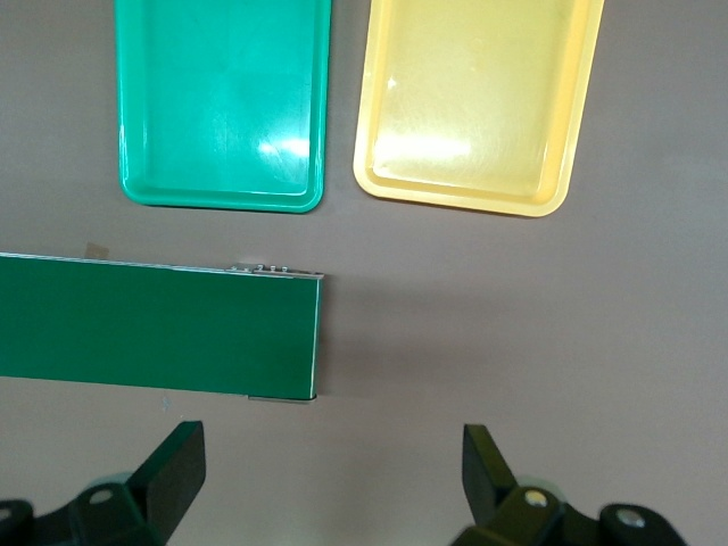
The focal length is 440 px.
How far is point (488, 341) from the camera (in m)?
0.591
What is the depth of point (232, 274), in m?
0.511
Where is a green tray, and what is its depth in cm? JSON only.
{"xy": [223, 79], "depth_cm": 54.5}
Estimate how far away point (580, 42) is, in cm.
52.6
